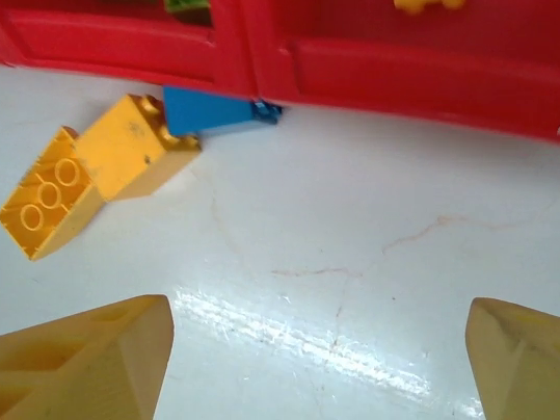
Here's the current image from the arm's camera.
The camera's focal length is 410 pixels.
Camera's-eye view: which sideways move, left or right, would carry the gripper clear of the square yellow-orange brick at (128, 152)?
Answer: right
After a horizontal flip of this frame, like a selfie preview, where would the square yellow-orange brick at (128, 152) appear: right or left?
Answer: right
